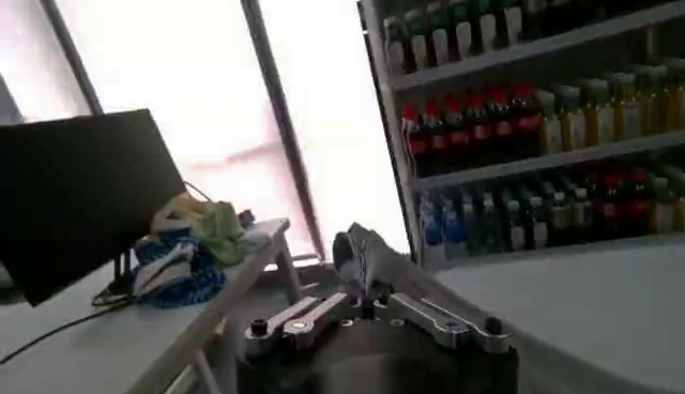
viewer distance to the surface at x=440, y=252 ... 4 ft
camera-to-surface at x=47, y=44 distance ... 7 ft
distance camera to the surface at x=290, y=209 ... 7 ft
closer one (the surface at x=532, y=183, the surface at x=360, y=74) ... The surface at x=532, y=183
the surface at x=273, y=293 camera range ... 8 ft
